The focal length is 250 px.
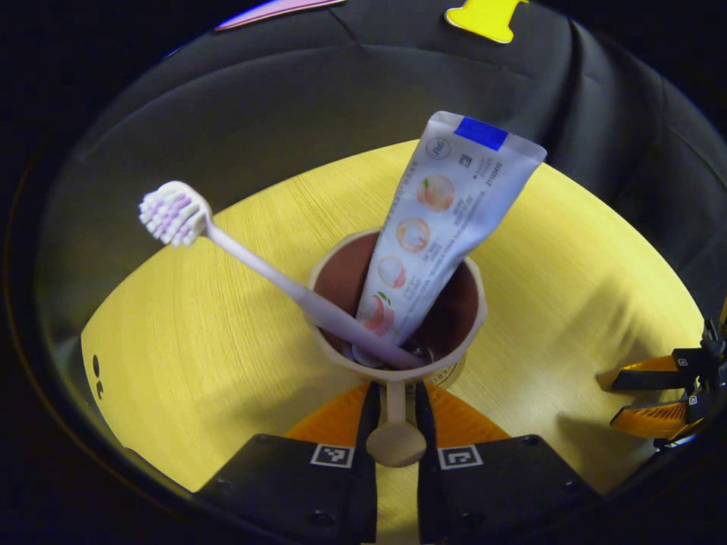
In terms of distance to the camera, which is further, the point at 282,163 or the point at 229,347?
the point at 282,163

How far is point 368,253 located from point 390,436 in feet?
0.325

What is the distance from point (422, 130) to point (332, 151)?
0.162 m

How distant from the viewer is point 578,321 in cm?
14.8

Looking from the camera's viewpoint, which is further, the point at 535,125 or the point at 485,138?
the point at 535,125

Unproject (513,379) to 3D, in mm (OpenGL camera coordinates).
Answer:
(105, -89, -134)

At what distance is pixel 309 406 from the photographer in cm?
14.8

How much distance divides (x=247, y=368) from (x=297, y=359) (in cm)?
4.8

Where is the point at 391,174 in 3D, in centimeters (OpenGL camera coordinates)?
(3.4, 14.8, -29.8)

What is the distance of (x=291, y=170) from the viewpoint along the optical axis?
0.308m

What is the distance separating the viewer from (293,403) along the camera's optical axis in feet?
0.491

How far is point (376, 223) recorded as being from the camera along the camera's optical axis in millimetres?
243

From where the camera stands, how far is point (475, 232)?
0.084 meters

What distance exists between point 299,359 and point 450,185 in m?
0.164

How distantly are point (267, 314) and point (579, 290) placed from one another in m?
0.293

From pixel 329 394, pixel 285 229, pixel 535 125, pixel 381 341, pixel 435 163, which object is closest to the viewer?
pixel 435 163

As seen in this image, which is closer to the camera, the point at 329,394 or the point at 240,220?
the point at 329,394

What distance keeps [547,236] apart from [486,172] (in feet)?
0.680

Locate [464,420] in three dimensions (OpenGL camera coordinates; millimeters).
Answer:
(42, -75, -82)

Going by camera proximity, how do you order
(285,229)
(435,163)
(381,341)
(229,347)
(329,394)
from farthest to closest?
1. (285,229)
2. (229,347)
3. (329,394)
4. (381,341)
5. (435,163)

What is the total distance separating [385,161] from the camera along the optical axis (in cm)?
32.0

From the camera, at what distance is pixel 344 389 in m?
0.154

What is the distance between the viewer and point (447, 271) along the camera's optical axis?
3.83 inches
